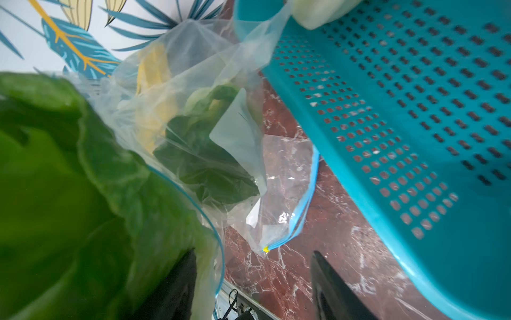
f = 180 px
**You're looking through the wrist camera. How would you move to aim straight at the teal basket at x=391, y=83?**
155 millimeters to the right and 67 millimeters up in the gripper's frame.

**Determine if the end effector, advanced 350 millimeters along its pointing direction, would still be short of the teal basket. Yes or no?**
No.

